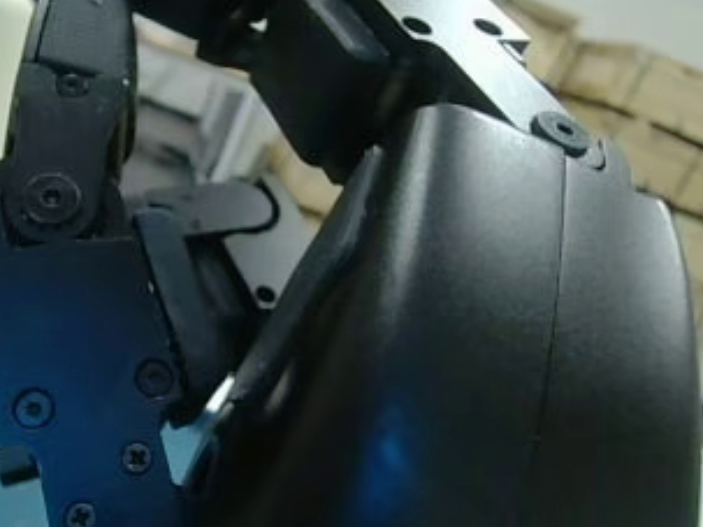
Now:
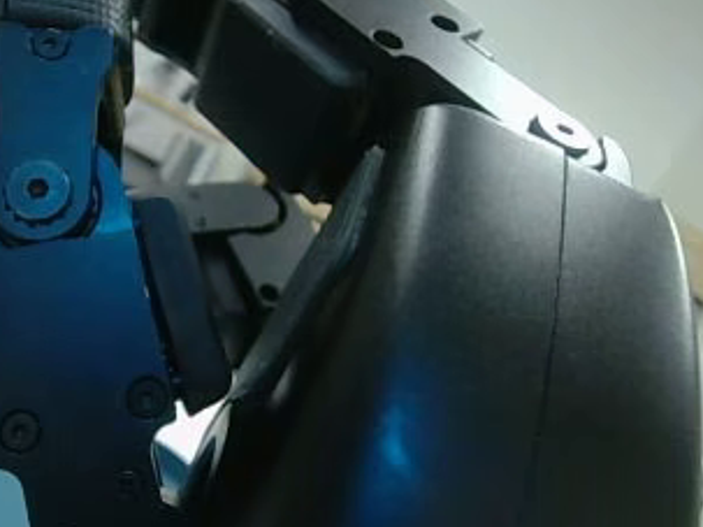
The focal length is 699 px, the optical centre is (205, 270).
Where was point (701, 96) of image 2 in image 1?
out of view
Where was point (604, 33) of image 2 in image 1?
out of view
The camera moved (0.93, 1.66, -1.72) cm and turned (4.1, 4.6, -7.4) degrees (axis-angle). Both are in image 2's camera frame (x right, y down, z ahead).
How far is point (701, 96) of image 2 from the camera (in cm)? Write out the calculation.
In image 1: out of view, so can't triangulate
Estimated depth ≈ 334.2 cm
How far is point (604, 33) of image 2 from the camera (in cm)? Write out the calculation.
In image 1: out of view, so can't triangulate
Estimated depth ≈ 327.6 cm
